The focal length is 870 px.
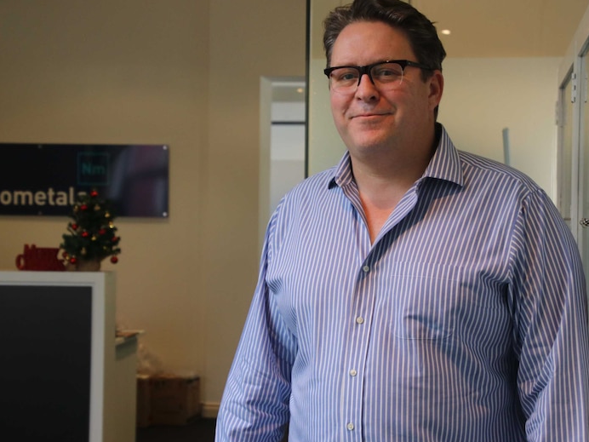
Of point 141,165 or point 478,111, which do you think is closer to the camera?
point 478,111

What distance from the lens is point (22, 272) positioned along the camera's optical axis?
12.9 feet

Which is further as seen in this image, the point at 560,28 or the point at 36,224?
the point at 36,224

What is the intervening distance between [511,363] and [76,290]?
280 centimetres

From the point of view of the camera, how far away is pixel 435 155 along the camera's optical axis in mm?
1578

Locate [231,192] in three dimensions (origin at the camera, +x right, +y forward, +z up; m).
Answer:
(-0.44, 6.05, 0.20)

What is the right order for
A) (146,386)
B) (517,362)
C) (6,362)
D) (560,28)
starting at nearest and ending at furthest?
(517,362) < (560,28) < (6,362) < (146,386)

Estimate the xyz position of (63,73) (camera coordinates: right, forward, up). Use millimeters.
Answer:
(-1649, 6209, 1051)

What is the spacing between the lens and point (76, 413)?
3928 millimetres

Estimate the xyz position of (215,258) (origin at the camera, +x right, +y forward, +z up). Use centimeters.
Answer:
(-55, 609, -26)

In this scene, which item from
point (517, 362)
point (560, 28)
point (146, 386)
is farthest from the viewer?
point (146, 386)

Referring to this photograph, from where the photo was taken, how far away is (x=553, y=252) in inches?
56.8

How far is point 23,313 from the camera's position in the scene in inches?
156

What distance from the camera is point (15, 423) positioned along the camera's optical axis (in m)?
3.94

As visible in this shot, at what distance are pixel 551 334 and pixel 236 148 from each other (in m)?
4.72

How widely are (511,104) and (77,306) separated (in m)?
2.16

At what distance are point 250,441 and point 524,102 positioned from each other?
1720mm

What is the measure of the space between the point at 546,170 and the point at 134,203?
152 inches

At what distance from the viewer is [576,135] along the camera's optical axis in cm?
235

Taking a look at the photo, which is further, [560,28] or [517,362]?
[560,28]

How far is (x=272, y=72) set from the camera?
19.5 ft

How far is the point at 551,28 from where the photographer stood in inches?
113

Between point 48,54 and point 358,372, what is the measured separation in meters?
5.27
